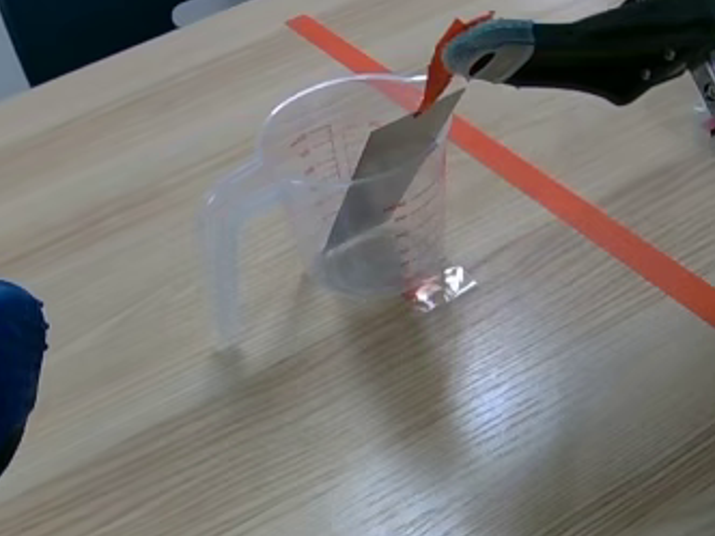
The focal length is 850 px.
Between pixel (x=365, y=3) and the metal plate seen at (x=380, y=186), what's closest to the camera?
metal plate seen at (x=380, y=186)
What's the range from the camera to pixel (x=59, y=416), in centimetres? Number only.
40.4
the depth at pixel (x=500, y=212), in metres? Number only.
0.478
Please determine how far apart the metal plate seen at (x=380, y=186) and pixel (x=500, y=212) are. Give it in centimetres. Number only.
12.6
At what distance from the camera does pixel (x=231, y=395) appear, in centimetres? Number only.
40.1
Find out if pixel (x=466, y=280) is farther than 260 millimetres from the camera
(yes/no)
Yes
